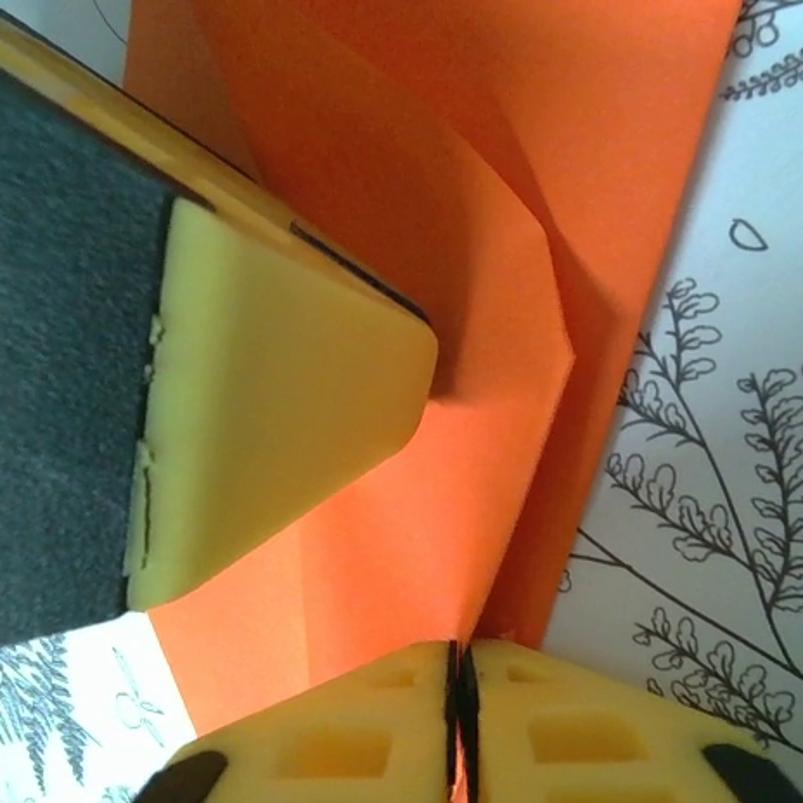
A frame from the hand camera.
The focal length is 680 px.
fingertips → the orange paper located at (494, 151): 0.068 metres
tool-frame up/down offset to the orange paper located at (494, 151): up 0.066 metres
